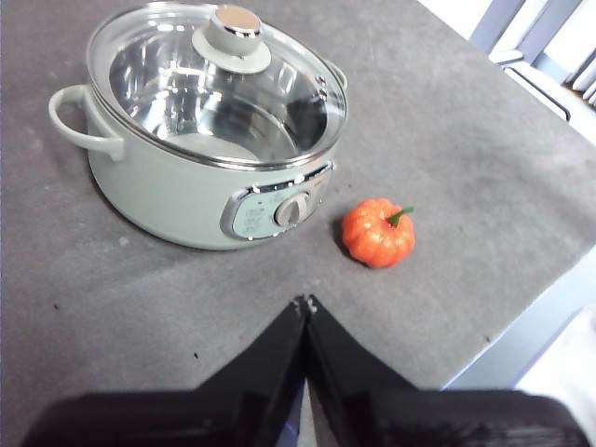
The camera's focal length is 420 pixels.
Measure the width of the orange pumpkin seen at <379, 239> from the image.
A. 5.5 cm B. 8.2 cm
Answer:
B
